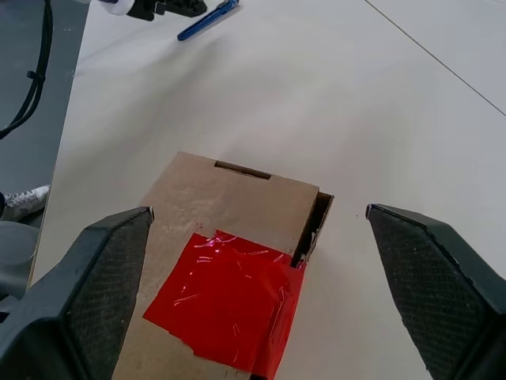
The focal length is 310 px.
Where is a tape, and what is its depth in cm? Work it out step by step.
Pixel: (225, 305)
Opposite edges: (168, 278), (291, 323)
Size in pixels = √((291 − 168)² + (323 − 278)²) = 131 px
Actual size ≈ 5.5 cm
Distance = focal length × actual size ÷ size in pixels = 310 × 5.5 ÷ 131 = 13.0 cm
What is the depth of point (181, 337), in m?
0.119
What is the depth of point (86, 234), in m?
0.073
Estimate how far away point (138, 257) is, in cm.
9.2
